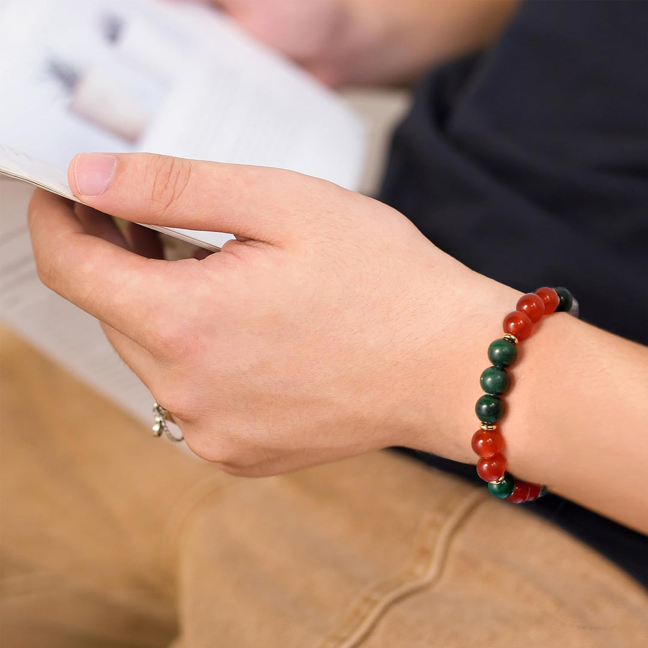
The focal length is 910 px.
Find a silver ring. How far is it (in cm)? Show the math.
Position in the image: (162, 424)
Edges: (153, 404), (176, 442)
Span in the image = √((176 − 153)² + (442 − 404)²) = 44 px
Actual span ≈ 1.4 cm
Distance from the camera = focal length × actual span ÷ span in the image = 910 × 1.4 ÷ 44 = 29.0 cm
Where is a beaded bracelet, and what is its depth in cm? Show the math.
Position in the image: (500, 386)
Edges: (492, 493), (528, 293)
Span in the image = √((528 − 492)² + (493 − 293)²) = 203 px
Actual span ≈ 5.8 cm
Distance from the camera = focal length × actual span ÷ span in the image = 910 × 5.8 ÷ 203 = 26.0 cm
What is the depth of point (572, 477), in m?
0.265
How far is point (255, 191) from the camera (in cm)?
24.6
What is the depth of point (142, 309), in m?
0.245
